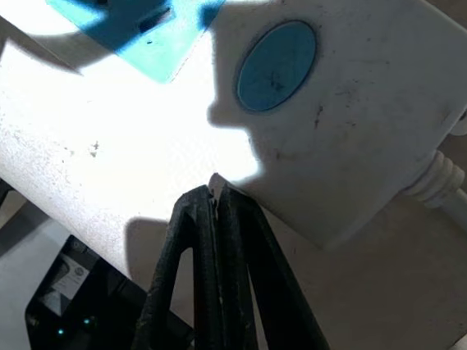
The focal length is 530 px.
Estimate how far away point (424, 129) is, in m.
0.108
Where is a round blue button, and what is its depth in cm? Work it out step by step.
Pixel: (276, 65)
Endpoints: (239, 103), (312, 30)
Apparent size = √((312 - 239)² + (103 - 30)²) = 103 px
Physical size ≈ 2.1 cm
Distance from the camera = focal length × physical size / apparent size = 530 × 2.1 / 103 = 10.8 cm
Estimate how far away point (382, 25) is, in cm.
10.6
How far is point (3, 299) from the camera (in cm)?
70.3
